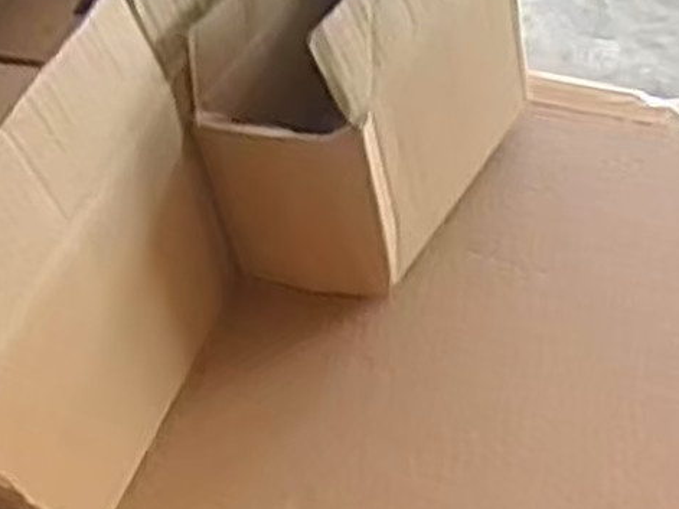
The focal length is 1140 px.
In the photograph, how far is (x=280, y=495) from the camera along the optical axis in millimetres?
613

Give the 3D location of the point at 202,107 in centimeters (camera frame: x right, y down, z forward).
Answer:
(-7.6, -8.2, 64.9)

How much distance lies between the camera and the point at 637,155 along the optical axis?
2.437ft

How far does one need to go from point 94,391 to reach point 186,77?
173 millimetres

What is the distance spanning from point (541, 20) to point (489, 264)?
1.53m

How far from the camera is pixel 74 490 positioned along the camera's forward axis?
56.5 centimetres

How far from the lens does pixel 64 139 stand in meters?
0.53

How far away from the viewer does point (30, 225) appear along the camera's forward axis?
19.90 inches

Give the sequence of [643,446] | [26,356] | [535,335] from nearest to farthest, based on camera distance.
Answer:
[26,356], [643,446], [535,335]

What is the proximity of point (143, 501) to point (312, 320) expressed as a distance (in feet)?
0.48

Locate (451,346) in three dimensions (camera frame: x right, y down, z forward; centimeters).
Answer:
(6.7, 5.5, 66.7)

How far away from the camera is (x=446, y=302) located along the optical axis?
683 mm

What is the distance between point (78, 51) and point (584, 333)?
32.0cm

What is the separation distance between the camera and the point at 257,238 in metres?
0.67

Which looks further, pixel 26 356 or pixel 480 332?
pixel 480 332

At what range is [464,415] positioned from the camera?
637mm

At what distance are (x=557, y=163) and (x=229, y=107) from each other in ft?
0.72

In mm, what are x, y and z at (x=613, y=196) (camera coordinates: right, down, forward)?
(175, -37, 720)

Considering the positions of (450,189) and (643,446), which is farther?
(450,189)

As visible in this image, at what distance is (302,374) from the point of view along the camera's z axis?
26.18 inches

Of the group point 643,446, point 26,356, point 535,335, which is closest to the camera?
point 26,356

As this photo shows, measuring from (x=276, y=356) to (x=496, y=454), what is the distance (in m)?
0.14

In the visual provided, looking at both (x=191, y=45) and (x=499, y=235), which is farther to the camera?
(x=499, y=235)
